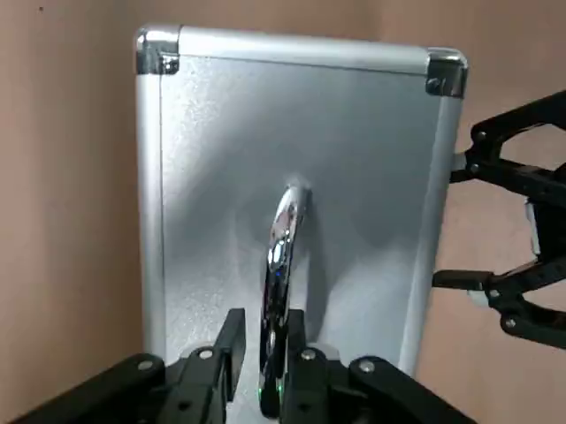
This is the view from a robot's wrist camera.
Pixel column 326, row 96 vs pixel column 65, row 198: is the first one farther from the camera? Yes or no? no
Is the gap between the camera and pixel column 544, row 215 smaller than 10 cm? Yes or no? no
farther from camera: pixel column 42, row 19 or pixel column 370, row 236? Depth comparison of pixel column 42, row 19 and pixel column 370, row 236: the farther is pixel column 42, row 19.
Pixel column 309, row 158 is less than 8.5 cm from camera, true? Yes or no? no
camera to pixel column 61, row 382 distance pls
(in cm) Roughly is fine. Seen from the camera, pixel column 61, row 382 lies at a depth of 37 cm.
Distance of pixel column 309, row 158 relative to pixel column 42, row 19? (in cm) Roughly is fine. The 3D distance between pixel column 42, row 19 and pixel column 309, row 158 comes to 29 cm.
